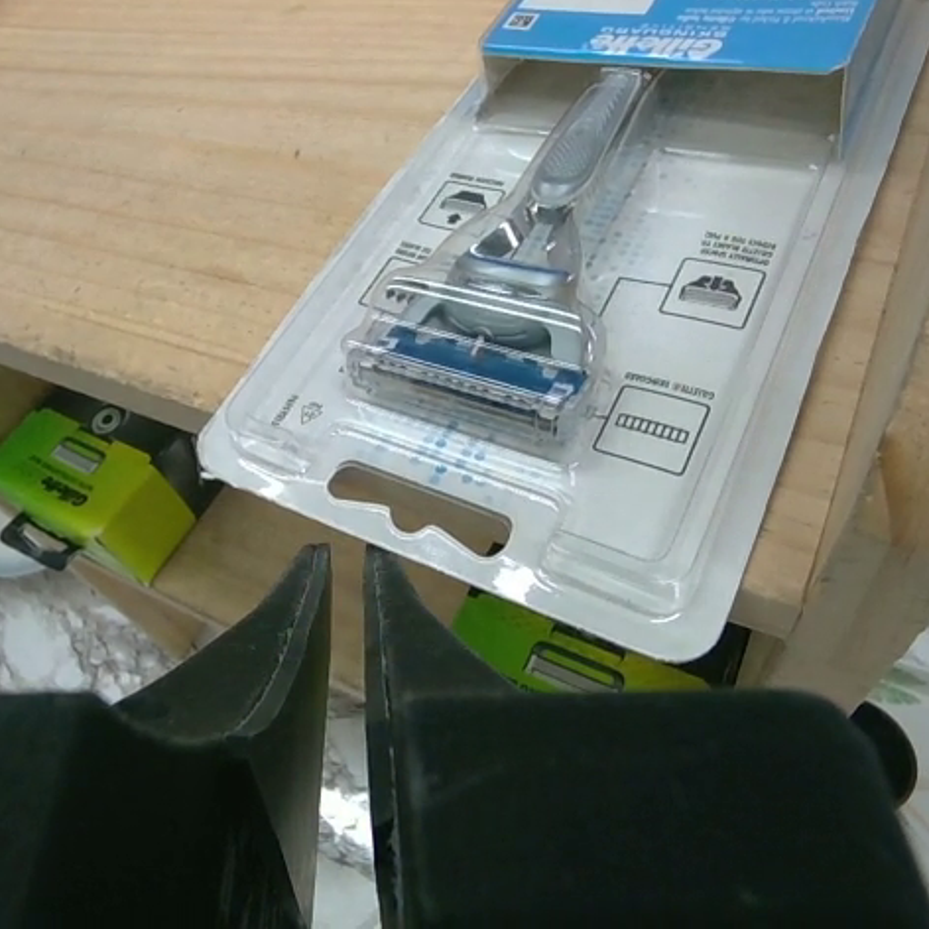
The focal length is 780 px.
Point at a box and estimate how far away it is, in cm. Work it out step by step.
Location: (101, 481)
Opposite edges: (5, 443), (186, 534)
Apparent span = sqrt((186 - 5)^2 + (534 - 443)^2) = 203 px
Physical span ≈ 10.9 cm
Depth = focal length * physical span / apparent span = 780 * 10.9 / 203 = 41.9 cm
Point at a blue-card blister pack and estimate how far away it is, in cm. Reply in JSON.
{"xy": [559, 337], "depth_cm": 14.0}
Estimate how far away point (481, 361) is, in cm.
14.5
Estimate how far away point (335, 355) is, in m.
0.163
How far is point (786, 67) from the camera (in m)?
0.153
